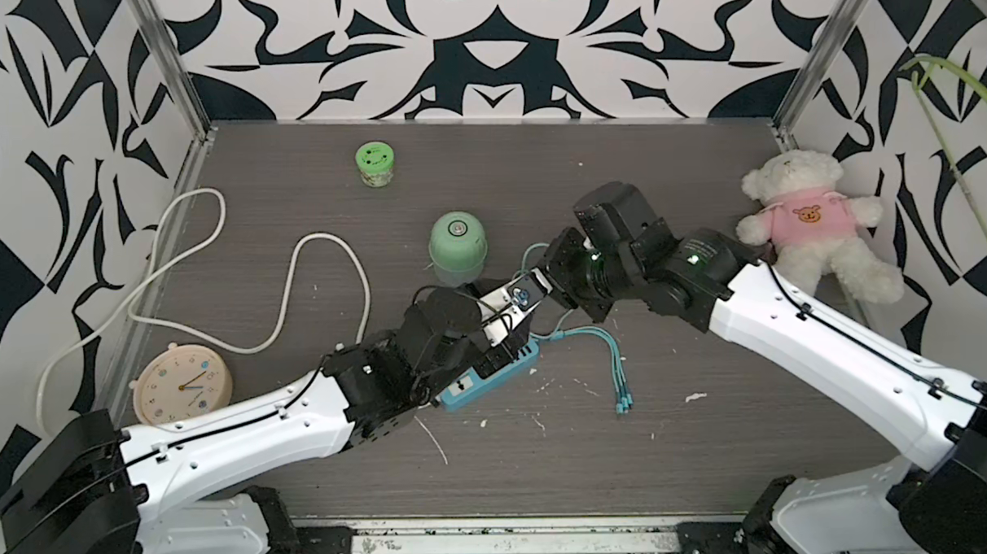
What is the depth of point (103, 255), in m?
0.960
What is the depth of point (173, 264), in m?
1.013
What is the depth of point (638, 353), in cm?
92.5
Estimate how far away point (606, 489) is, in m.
0.809
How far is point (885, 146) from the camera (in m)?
0.987
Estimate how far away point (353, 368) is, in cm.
57.8
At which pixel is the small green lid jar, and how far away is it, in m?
(374, 159), 1.098 m
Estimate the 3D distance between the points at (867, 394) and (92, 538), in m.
0.543
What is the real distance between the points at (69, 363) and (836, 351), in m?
0.937
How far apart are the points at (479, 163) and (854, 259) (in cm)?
62.9
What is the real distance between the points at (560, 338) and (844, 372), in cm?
49.8
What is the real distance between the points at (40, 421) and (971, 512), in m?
0.972
